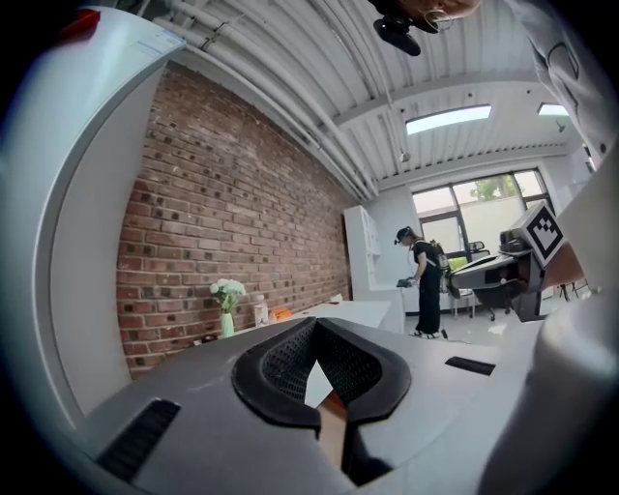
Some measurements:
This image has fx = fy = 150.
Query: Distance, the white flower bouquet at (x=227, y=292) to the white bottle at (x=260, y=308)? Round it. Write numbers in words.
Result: twenty-two centimetres
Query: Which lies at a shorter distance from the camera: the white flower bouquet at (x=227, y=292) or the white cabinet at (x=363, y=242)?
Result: the white flower bouquet
